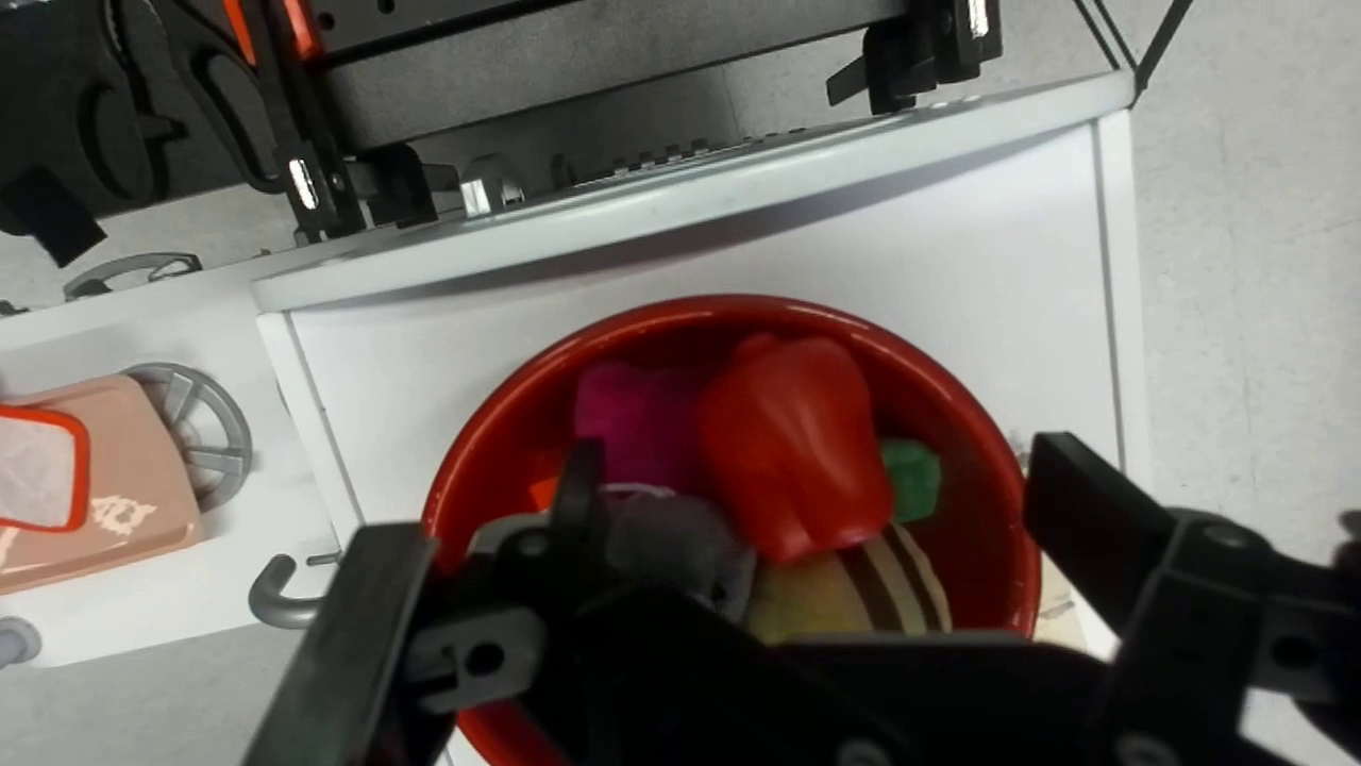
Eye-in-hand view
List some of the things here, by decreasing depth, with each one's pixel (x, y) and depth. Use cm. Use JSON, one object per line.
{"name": "pink cutting board", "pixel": [144, 505], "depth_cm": 62.7}
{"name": "black scissors", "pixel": [194, 44], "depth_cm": 31.8}
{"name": "green toy", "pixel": [914, 472], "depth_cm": 21.4}
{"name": "red bowl", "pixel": [976, 543], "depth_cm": 20.8}
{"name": "gray plush toy", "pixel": [686, 543], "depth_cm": 17.6}
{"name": "red bell pepper", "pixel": [789, 445], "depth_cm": 16.7}

